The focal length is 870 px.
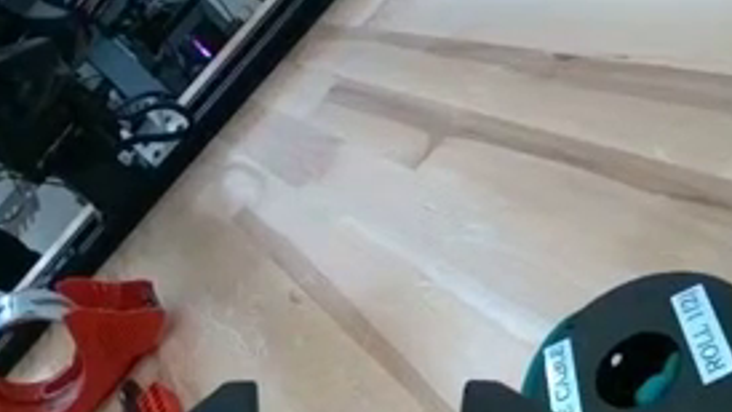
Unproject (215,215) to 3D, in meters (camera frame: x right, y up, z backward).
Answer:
(-0.114, -0.007, -0.637)

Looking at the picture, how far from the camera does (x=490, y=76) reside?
0.49m

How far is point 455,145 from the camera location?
0.46 meters

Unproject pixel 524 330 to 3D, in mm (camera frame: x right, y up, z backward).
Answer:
(60, -48, -334)

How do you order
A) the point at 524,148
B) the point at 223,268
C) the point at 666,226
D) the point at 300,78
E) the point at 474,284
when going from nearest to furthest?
the point at 666,226 < the point at 474,284 < the point at 524,148 < the point at 223,268 < the point at 300,78

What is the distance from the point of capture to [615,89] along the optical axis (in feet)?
1.31

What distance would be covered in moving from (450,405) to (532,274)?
0.06 meters

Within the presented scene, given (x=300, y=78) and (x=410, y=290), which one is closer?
(x=410, y=290)

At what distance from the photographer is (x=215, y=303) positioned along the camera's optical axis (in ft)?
1.76

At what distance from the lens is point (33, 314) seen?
51.4 centimetres

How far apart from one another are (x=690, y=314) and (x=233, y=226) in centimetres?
40.6

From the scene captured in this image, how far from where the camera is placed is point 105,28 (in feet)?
1.99

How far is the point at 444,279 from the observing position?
39.2cm

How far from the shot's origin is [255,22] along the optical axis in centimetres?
82.6

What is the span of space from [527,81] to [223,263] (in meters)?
0.23

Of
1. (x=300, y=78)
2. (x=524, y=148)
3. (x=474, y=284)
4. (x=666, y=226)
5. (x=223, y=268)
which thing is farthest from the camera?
(x=300, y=78)

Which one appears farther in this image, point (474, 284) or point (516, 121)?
point (516, 121)

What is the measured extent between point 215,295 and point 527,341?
0.27 metres

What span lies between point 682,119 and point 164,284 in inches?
15.15

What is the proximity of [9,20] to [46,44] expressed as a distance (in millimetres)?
51

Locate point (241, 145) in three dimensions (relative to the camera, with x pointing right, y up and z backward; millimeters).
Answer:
(-103, 48, -696)

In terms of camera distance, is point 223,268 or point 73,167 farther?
point 73,167

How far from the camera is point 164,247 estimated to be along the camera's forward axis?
0.67 meters
